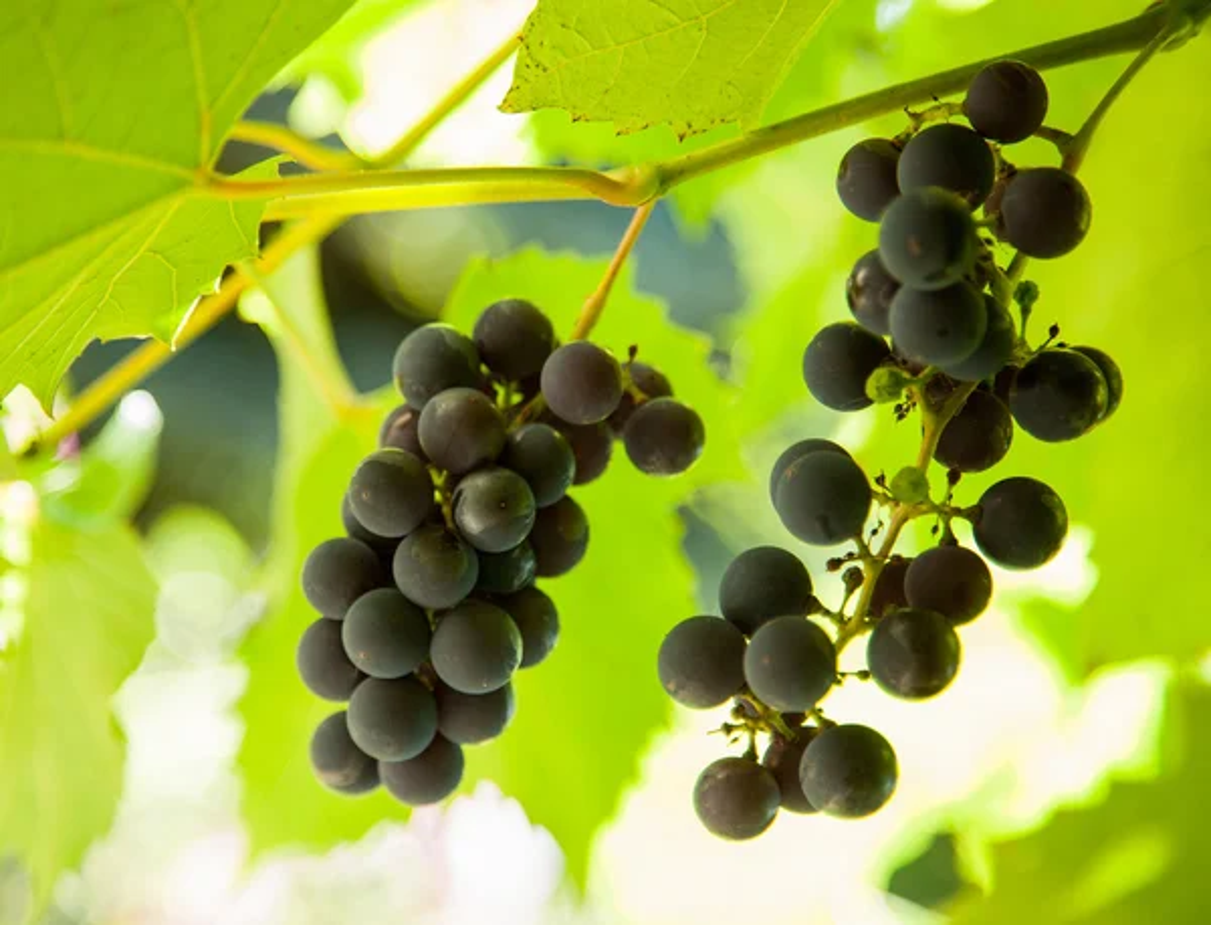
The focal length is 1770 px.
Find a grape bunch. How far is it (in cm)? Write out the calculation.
Position in the image: (967, 431)
Edges: (749, 837), (1040, 79)
Size in pixels = sqrt((1040 - 749)^2 + (837 - 79)^2) = 812 px
True size ≈ 13.0 cm
Distance = focal length * true size / size in pixels = 1770 * 13.0 / 812 = 28.3 cm
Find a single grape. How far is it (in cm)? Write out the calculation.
Position in the image: (927, 239)
Edges: (925, 188), (931, 287)
Size in pixels = sqrt((931 - 925)^2 + (287 - 188)^2) = 99 px
True size ≈ 1.4 cm
Distance = focal length * true size / size in pixels = 1770 * 1.4 / 99 = 25.0 cm
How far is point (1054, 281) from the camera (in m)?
0.370
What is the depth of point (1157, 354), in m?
0.352
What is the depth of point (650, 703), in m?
0.433
